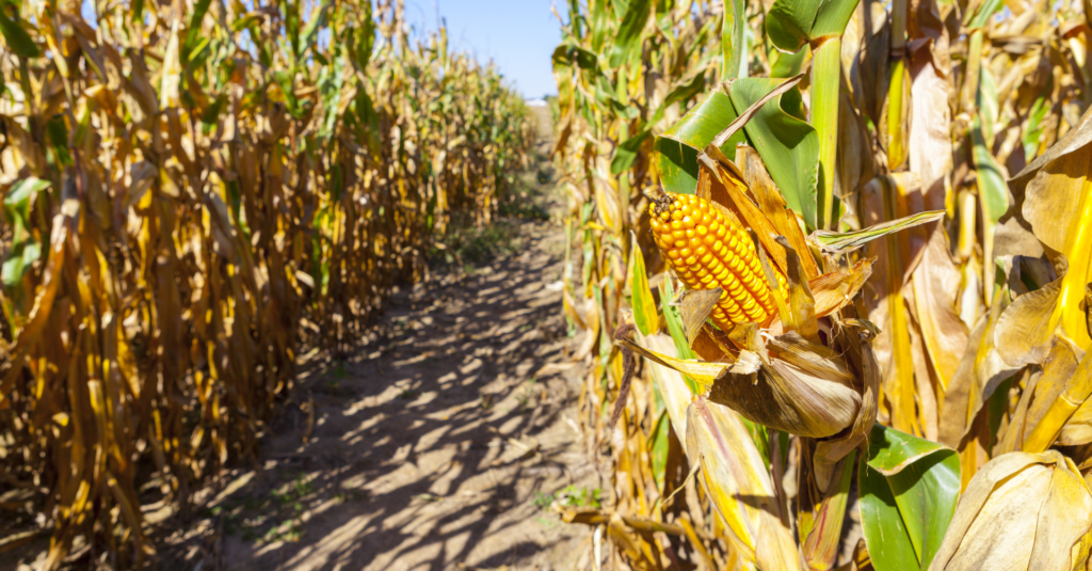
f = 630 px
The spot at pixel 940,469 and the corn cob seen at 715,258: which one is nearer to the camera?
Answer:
corn cob seen at 715,258
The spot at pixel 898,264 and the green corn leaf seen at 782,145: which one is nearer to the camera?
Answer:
green corn leaf seen at 782,145
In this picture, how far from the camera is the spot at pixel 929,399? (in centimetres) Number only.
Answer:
69.0
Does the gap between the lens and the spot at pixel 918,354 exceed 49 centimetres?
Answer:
yes
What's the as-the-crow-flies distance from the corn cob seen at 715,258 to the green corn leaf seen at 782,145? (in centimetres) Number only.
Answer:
12.9
